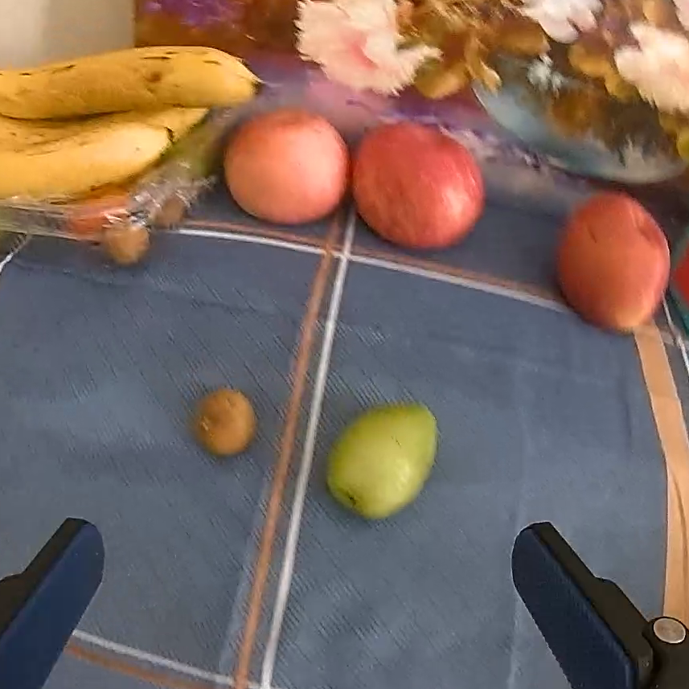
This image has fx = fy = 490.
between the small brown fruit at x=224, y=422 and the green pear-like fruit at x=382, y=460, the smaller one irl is the small brown fruit.
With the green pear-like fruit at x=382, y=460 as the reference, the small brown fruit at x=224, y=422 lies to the left in the picture.
